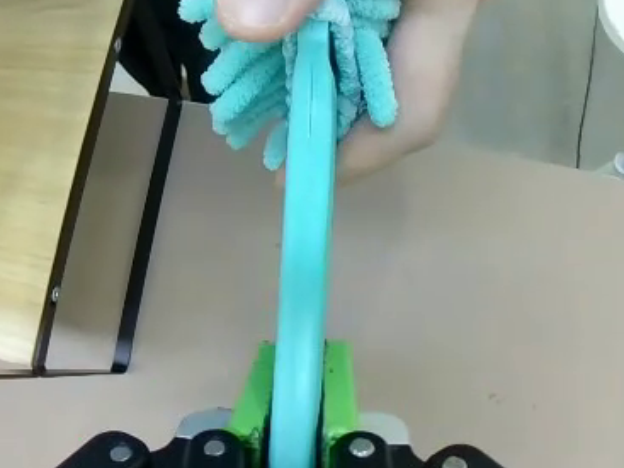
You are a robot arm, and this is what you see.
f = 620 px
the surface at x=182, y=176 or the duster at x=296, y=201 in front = the duster at x=296, y=201
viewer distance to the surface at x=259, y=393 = 0.12 m
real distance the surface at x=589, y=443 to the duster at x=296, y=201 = 0.36 m
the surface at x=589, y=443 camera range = 0.39 m
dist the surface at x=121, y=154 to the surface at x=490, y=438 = 0.33 m
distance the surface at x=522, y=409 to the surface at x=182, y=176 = 0.29 m
